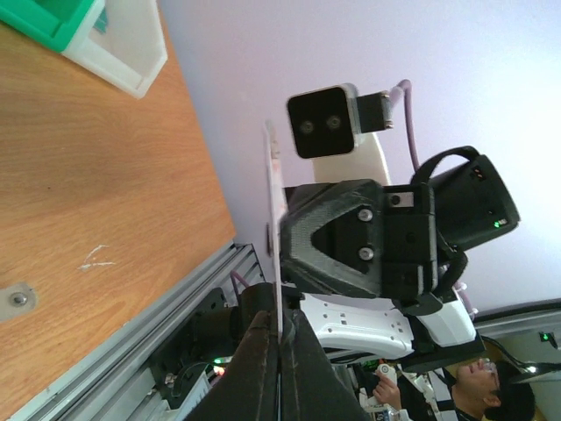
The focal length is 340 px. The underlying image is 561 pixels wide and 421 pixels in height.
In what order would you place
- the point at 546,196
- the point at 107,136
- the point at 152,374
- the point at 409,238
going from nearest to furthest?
the point at 409,238, the point at 152,374, the point at 107,136, the point at 546,196

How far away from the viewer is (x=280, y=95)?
0.679 meters

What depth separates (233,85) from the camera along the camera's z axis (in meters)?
0.692

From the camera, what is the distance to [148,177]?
474 mm

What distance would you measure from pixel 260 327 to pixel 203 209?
1.759 feet

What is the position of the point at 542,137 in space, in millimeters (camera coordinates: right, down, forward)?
(473, -126, 608)

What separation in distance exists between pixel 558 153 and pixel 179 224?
2.194ft

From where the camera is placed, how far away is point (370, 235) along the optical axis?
0.604 ft

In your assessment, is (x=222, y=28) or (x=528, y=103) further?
(x=222, y=28)

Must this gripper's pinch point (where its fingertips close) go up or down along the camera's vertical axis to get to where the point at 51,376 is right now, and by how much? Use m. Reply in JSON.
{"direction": "down", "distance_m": 0.102}

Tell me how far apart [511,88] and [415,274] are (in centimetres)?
58.9

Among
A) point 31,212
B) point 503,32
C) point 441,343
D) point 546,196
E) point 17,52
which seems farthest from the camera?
point 546,196

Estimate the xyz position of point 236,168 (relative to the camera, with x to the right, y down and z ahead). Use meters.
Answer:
(-0.087, -0.082, 0.721)

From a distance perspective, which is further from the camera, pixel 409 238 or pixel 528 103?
pixel 528 103

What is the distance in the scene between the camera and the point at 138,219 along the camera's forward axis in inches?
16.84

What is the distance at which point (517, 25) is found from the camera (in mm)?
580

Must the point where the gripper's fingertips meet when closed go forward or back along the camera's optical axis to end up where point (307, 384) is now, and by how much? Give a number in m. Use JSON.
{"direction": "back", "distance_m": 0.037}

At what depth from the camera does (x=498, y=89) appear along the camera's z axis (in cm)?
60.5

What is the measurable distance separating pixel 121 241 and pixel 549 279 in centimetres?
77.7

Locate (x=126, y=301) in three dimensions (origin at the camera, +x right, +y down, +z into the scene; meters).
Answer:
(-0.165, 0.102, 0.373)

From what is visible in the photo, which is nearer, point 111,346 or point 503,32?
point 111,346

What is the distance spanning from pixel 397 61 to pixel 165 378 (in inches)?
24.68

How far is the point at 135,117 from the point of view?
481 mm

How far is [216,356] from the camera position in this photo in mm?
442

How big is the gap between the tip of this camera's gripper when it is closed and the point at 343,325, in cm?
38.0

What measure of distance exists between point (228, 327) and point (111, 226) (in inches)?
7.36

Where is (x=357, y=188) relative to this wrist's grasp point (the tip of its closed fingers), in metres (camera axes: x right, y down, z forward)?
(0.041, -0.044, 0.084)
